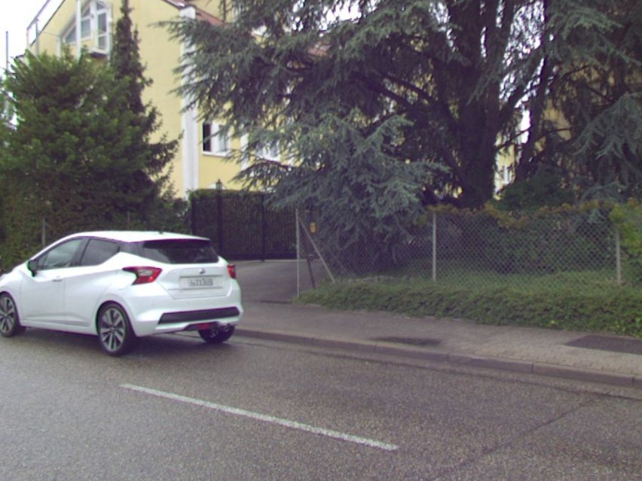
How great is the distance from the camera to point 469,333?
9.96 meters

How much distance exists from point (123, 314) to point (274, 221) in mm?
16827

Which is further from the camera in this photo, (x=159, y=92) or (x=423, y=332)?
(x=159, y=92)

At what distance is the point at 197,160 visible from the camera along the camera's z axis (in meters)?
33.6

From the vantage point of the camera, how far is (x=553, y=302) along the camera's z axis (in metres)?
9.97

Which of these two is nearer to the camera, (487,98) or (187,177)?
(487,98)

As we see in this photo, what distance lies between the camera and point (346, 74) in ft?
43.3

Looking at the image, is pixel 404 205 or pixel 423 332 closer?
pixel 423 332

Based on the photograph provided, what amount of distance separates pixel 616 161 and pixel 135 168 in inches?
489

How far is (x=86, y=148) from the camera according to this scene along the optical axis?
61.9 feet

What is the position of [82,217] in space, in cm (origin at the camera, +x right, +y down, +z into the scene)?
(-611, -57, 1905)

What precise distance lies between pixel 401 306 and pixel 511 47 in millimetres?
4295

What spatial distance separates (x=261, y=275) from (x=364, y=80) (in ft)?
25.2

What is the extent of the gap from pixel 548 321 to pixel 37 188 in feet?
43.5

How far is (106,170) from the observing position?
19.5 m

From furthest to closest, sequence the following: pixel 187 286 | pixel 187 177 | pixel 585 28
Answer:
pixel 187 177
pixel 585 28
pixel 187 286

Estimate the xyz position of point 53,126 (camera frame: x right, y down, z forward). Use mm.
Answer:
(-6749, -2798, 18616)

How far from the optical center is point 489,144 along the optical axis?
15.9m

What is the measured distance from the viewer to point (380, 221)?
12.3 meters

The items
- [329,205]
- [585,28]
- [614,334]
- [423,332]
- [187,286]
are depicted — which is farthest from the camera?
[329,205]

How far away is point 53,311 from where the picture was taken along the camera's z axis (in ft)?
30.8

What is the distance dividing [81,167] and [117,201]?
1603mm

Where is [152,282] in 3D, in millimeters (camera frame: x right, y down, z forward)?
(-1841, 448, 8197)
